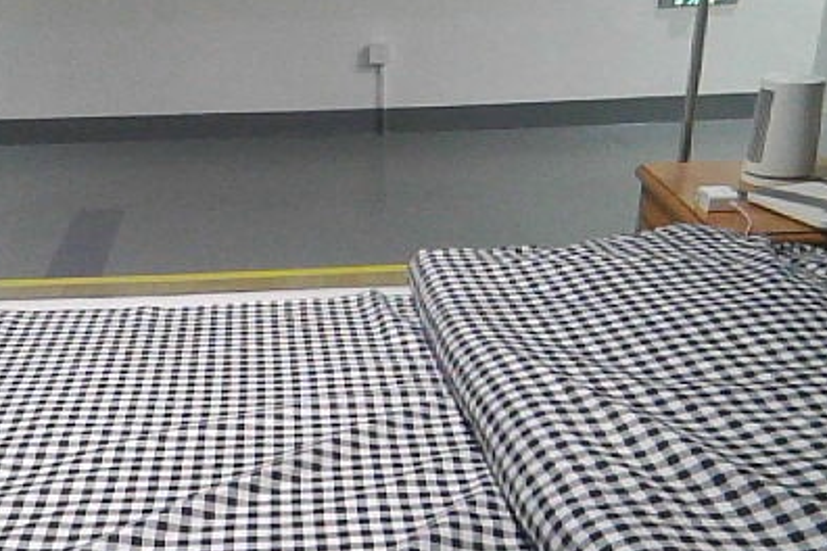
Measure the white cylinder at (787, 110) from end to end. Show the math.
Physical size ≈ 17.4 cm
Opposite edges: (778, 175), (793, 76)
Size in pixels = √((793 - 778)² + (175 - 76)²) = 100 px
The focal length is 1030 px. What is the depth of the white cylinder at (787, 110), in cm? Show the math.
Distance = focal length × physical size / size in pixels = 1030 × 17.4 / 100 = 179.2 cm
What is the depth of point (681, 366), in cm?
106.4
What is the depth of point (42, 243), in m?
3.50
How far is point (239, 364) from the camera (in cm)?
129.0
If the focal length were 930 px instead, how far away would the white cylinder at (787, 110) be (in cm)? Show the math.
Distance = focal length × physical size / size in pixels = 930 × 17.4 / 100 = 161.8 cm
